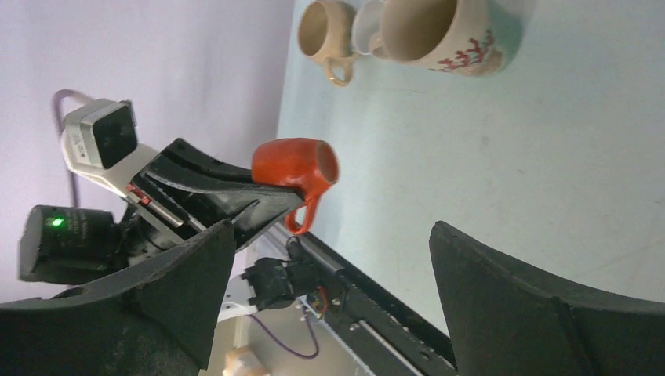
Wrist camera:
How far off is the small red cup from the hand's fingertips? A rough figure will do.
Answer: ~123 mm
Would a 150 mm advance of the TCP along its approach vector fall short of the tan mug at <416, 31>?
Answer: Yes
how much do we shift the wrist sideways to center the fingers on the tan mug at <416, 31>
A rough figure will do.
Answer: Right by 86 mm
